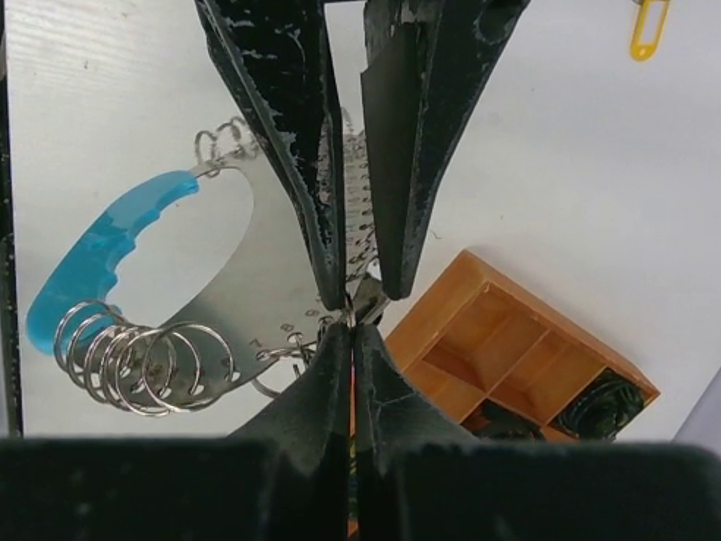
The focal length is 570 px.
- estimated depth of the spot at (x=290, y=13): 8.7 centimetres
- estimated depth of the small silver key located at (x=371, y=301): 15.7 centimetres
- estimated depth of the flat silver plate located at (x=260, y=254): 16.8 centimetres
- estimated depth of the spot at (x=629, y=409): 53.2 centimetres
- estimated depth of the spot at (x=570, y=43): 41.0 centimetres
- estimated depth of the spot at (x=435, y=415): 8.8 centimetres
